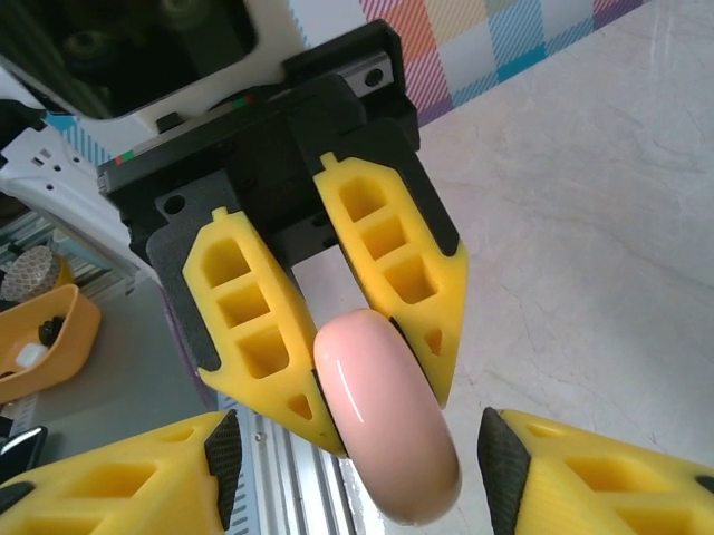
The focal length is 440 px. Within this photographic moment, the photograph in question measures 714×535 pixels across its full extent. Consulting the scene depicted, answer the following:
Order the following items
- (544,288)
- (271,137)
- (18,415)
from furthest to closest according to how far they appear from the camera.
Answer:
(18,415) > (544,288) > (271,137)

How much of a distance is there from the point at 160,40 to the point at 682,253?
48.3 cm

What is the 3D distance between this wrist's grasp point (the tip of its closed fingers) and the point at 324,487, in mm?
370

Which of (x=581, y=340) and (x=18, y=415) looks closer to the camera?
(x=581, y=340)

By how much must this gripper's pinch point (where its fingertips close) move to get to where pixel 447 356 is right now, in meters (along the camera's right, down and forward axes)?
(0.020, -0.015, 0.007)

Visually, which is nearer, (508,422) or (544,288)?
(508,422)

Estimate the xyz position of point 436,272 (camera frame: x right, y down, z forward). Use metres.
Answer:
(0.020, 0.001, 0.103)

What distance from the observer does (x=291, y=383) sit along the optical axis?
9.9cm

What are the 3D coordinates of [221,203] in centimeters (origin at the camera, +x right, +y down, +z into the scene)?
(-3.3, -1.6, 10.9)

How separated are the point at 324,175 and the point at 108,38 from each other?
51 mm

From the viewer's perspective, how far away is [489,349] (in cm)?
43.4

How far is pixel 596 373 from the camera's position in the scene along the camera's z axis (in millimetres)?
380

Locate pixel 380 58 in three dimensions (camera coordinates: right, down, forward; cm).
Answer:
(0.9, -6.1, 12.7)

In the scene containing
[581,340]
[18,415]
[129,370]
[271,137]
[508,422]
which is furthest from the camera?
[18,415]

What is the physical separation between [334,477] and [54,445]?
1.439 feet

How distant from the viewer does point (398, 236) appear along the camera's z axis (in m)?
0.109

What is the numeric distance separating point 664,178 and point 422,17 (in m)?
0.405

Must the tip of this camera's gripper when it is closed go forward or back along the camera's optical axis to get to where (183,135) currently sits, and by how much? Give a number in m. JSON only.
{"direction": "forward", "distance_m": 0.025}

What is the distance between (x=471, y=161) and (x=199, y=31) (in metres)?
0.570

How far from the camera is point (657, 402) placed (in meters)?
0.349

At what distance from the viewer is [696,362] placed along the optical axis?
354 millimetres

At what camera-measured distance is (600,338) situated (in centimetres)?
39.7

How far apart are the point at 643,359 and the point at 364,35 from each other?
1.237ft

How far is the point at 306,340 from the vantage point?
0.335 feet

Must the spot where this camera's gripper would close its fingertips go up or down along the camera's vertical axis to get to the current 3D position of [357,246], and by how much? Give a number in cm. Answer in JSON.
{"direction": "up", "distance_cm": 4.0}

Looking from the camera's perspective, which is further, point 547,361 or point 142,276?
point 142,276

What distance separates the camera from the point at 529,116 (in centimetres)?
61.4
